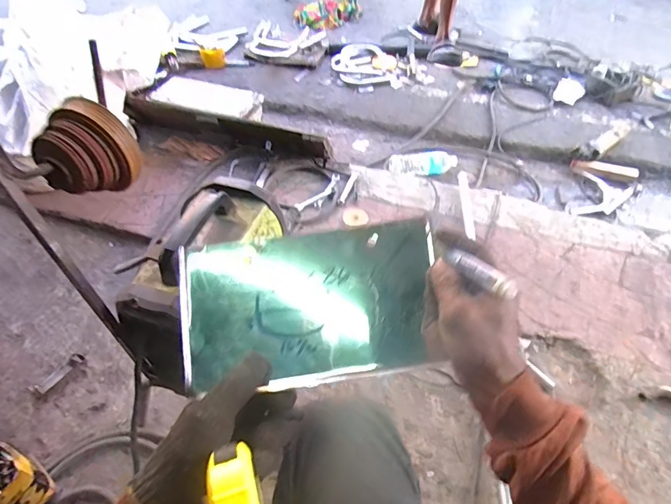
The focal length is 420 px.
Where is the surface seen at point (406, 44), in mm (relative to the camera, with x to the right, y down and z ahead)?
(353, -1037, 2079)

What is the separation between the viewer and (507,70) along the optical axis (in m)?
1.993

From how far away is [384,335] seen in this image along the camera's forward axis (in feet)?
1.258

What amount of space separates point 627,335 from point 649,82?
1.534 m

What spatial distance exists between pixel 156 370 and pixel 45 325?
52.5 centimetres

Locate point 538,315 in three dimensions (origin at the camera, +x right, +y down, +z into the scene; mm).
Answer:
(501, 155, 1025)

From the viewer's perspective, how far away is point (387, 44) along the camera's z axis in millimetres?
2085

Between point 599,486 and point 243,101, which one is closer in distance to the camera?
point 599,486

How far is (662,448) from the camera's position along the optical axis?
0.829 m

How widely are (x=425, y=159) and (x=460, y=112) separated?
38.6 centimetres

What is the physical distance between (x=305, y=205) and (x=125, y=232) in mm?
533

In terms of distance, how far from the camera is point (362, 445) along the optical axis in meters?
0.470

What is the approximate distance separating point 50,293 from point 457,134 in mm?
1507

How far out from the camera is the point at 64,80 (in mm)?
1090

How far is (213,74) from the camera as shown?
2.000 metres

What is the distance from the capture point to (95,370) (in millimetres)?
934

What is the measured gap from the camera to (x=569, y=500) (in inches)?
11.22

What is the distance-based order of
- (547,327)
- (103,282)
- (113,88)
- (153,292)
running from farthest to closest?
(113,88) → (103,282) → (547,327) → (153,292)

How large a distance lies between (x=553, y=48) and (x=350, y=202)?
65.56 inches

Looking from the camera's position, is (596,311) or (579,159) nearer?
(596,311)

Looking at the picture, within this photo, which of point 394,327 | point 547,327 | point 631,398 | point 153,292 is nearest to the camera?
point 394,327

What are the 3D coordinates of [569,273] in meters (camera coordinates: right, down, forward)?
(0.625, 0.058, 1.113)

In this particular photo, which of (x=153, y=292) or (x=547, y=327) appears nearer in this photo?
(x=153, y=292)
